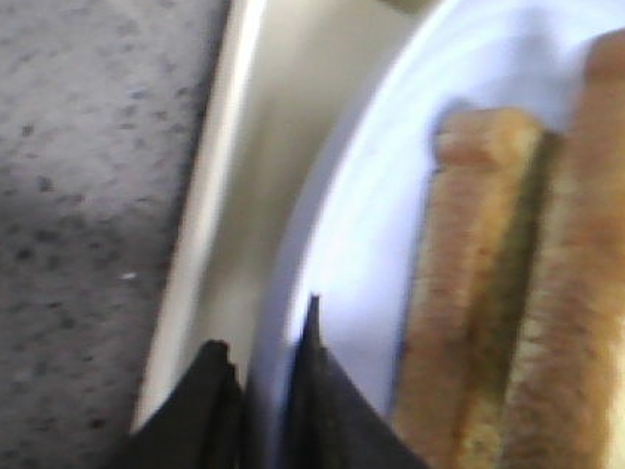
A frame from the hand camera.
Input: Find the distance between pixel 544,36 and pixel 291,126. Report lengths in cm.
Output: Approx. 6.5 cm.
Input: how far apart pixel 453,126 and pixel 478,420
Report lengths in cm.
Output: Approx. 6.5 cm.
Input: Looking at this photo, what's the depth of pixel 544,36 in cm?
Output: Approx. 18.1 cm.
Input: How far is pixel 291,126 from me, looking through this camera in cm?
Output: Approx. 17.5 cm.
